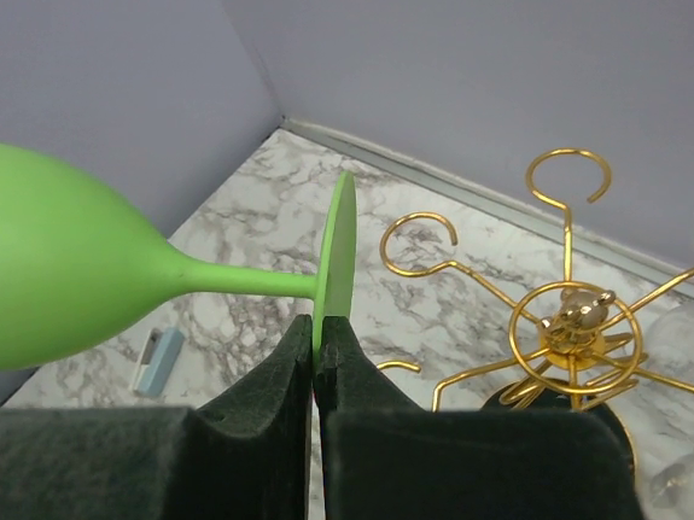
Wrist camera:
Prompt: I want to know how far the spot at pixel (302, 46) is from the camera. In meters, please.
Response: The spot at pixel (302, 46) sits about 0.749 meters away.

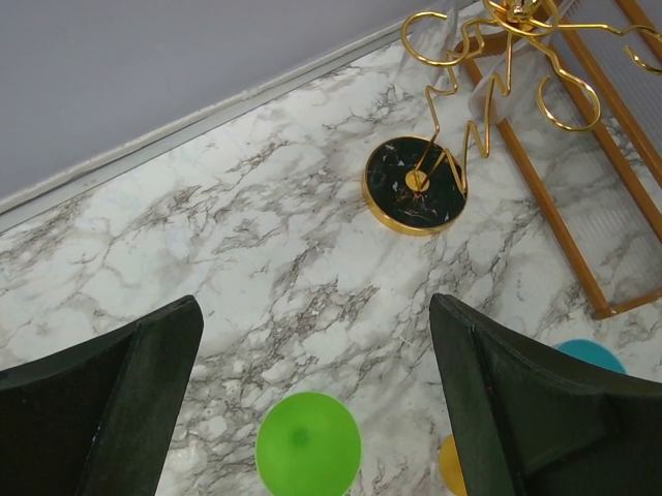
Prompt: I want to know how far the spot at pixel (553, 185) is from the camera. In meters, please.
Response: The spot at pixel (553, 185) sits about 0.638 meters away.

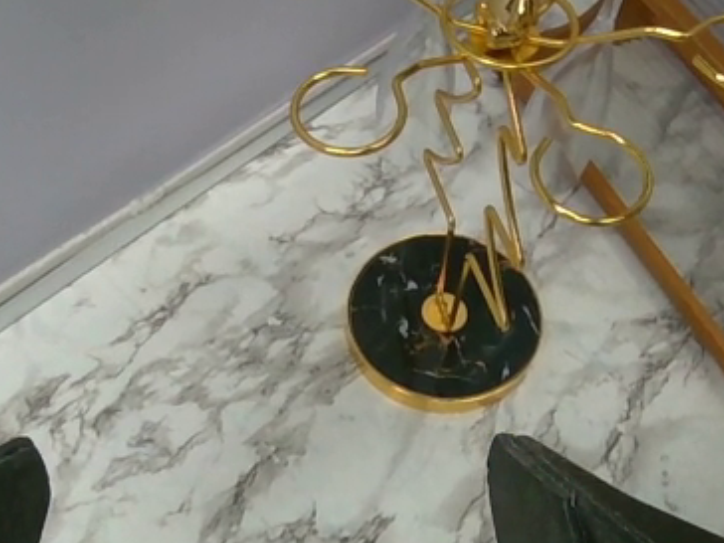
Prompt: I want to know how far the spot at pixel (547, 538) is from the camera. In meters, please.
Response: The spot at pixel (547, 538) sits about 0.115 meters away.

